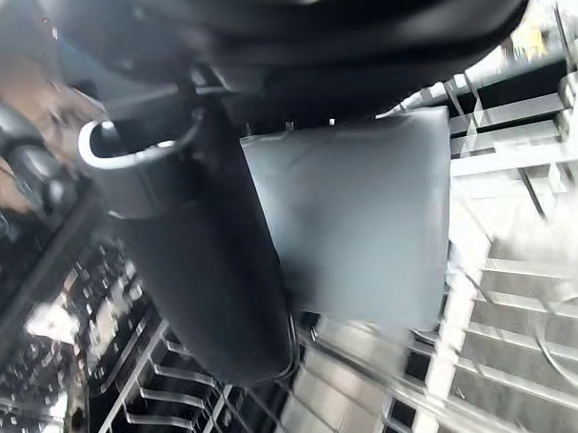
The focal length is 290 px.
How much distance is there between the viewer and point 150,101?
5.2cm

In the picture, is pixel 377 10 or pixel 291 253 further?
pixel 291 253

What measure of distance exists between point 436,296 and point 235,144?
6.8 centimetres

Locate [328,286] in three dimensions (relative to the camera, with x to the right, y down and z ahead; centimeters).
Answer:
(1.2, 2.1, 8.5)

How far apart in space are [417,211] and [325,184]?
0.025 metres

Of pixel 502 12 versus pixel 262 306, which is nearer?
pixel 502 12

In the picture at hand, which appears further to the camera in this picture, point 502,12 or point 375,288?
point 375,288

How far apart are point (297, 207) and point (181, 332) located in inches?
1.75

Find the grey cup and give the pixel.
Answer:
(363, 221)

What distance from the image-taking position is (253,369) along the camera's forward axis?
79 mm

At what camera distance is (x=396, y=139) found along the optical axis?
0.239ft

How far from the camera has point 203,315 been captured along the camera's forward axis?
0.223 feet

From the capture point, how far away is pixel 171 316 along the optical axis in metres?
0.069

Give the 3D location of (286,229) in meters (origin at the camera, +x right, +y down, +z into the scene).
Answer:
(-0.001, 0.004, 0.082)

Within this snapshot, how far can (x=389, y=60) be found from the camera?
54mm

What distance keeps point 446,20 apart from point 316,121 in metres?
0.032

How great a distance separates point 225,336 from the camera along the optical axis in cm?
7.2

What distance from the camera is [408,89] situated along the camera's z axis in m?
0.065
